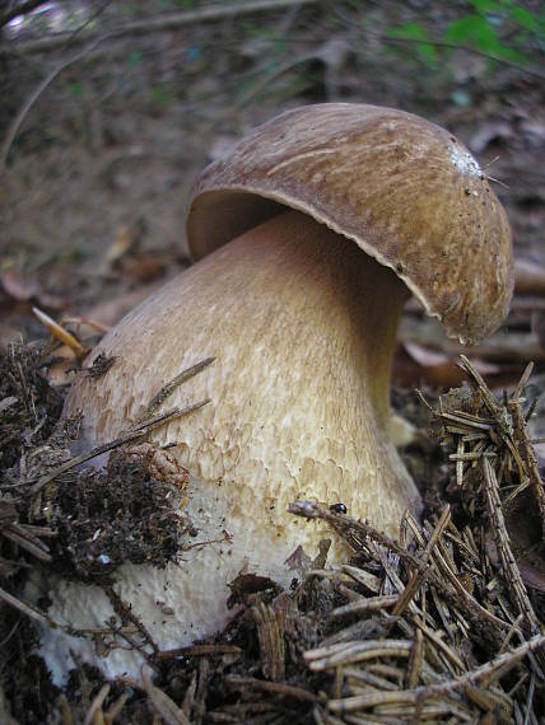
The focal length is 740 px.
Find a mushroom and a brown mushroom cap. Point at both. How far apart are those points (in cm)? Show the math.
Mushroom: pixel (292, 347), depth ≈ 14.7 cm
Brown mushroom cap: pixel (373, 202), depth ≈ 13.3 cm
Offset in the image plane ≈ 2.9 cm
Depth offset = 14.7 - 13.3 = 1.4 cm
Distance = √(offset in the image plane² + depth offset²) = √(2.9² + 1.4²) = 3.2 cm
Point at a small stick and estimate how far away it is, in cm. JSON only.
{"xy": [119, 441], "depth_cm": 13.7}
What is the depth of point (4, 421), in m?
0.141
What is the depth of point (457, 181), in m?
0.138
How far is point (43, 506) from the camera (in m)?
0.128
